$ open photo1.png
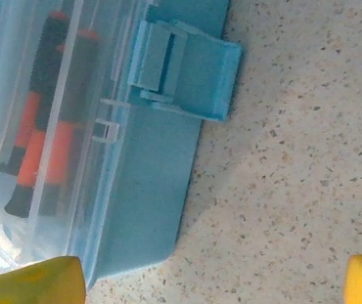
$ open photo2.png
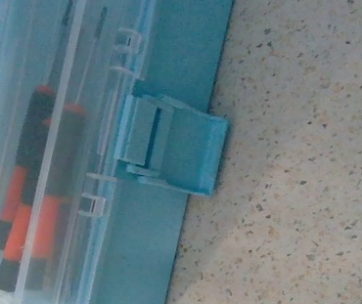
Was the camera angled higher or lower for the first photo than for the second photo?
lower

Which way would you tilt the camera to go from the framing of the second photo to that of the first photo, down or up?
down

